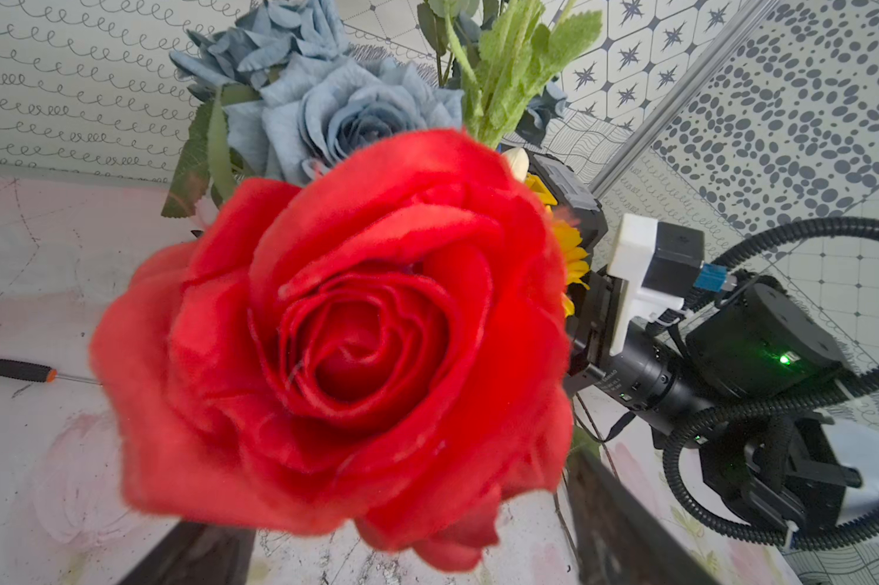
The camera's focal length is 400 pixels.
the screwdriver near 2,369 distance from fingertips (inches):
17
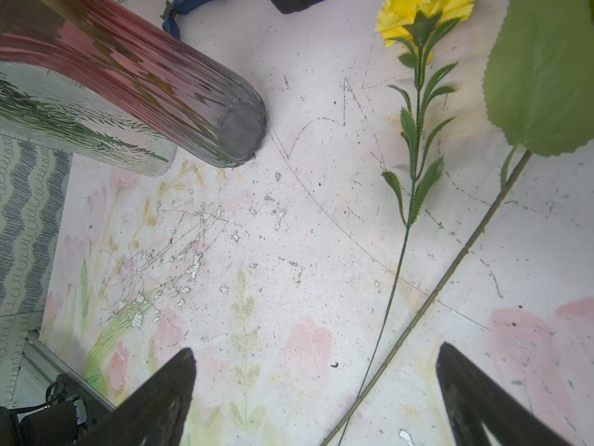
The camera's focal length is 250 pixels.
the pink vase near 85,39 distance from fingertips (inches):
9
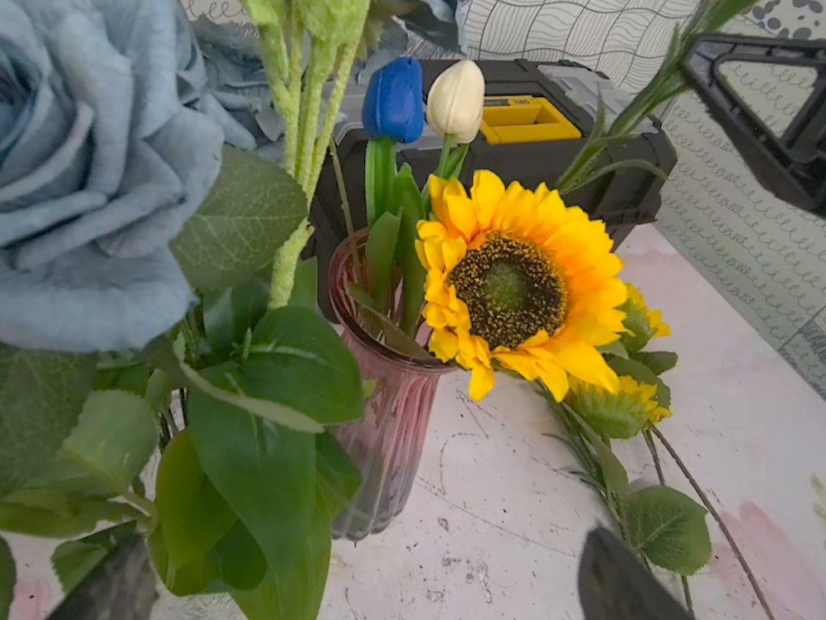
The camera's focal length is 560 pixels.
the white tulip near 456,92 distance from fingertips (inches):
11
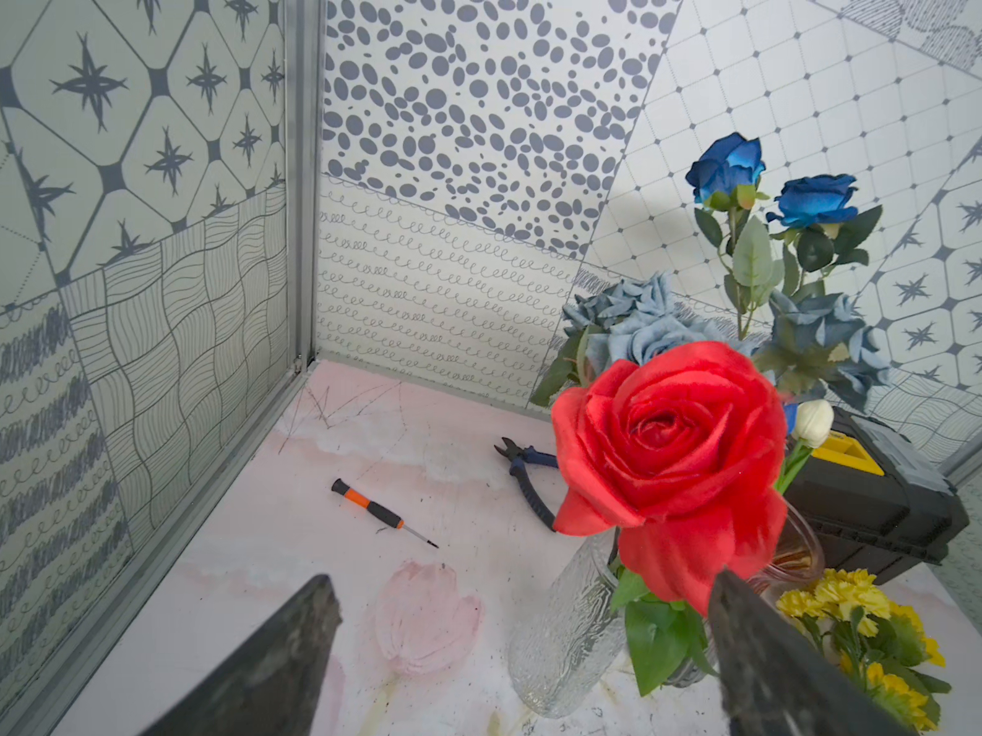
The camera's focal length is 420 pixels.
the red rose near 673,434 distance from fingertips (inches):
3
